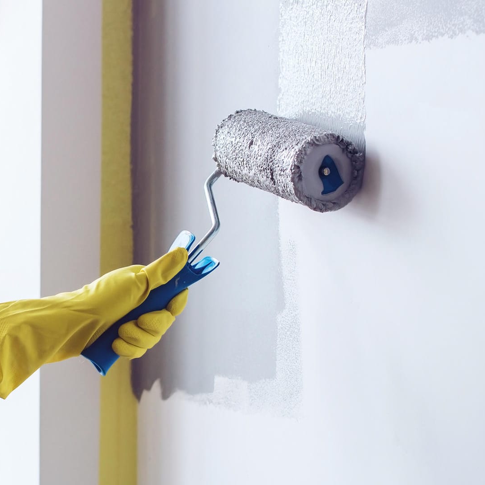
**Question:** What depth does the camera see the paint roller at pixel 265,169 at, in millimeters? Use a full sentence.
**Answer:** The distance between the lens and the paint roller at pixel 265,169 is 961 millimeters.

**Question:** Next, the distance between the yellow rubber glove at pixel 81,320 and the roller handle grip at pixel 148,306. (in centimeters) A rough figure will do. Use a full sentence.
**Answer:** As the crow flies, the yellow rubber glove at pixel 81,320 to the roller handle grip at pixel 148,306 is 7 centimeters.

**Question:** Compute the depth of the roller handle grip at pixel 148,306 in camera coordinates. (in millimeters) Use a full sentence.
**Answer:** The distance from the camera to the roller handle grip at pixel 148,306 is 1010 millimeters.

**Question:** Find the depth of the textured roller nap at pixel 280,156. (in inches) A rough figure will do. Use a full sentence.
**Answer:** From where the picture was taken, the textured roller nap at pixel 280,156 is about 37 inches away.

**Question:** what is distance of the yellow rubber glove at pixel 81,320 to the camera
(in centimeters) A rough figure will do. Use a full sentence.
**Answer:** From the lens, the yellow rubber glove at pixel 81,320 is about 99 centimeters away.

